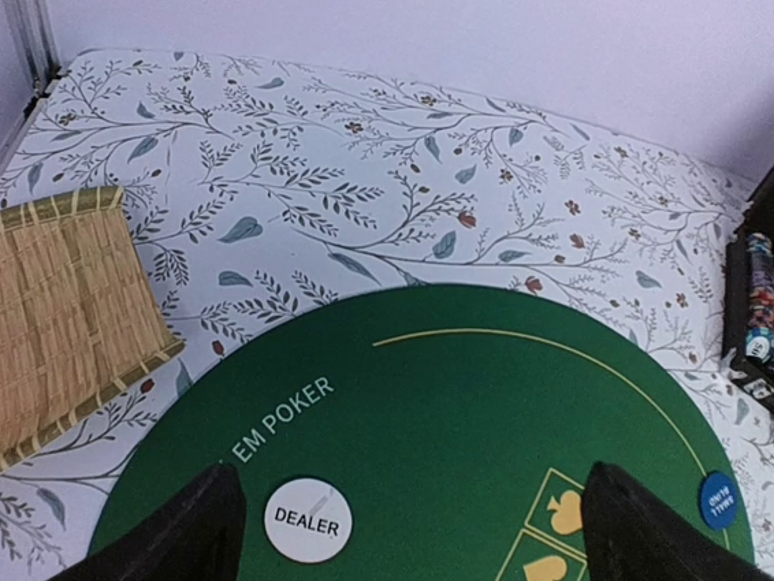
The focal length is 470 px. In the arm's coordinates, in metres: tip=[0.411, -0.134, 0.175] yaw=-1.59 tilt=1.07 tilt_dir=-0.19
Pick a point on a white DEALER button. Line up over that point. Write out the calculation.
White DEALER button: at (308, 521)
Going straight down, the gripper lands at: (328, 515)
Gap right in the picture ≈ -0.011 m
Gap up in the picture ≈ -0.004 m
Picture right, in the arm's axes = (cos(yaw), sin(yaw)) = (cos(-1.59), sin(-1.59)) = (-0.019, -1.000)
Picture up, in the arm's axes = (-sin(yaw), cos(yaw)) = (1.000, -0.019)
Move = gap right · picture right + gap up · picture up = -0.011 · (-0.019, -1.000) + (-0.004) · (1.000, -0.019) = (-0.004, 0.011) m
Goal = tip + move = (0.411, -0.134) + (-0.004, 0.011) = (0.407, -0.123) m
Length of the move = √((-0.004)² + 0.011²) = 0.012 m
Lined up before moving (within 0.02 m)? 0.012 < 0.02, so yes
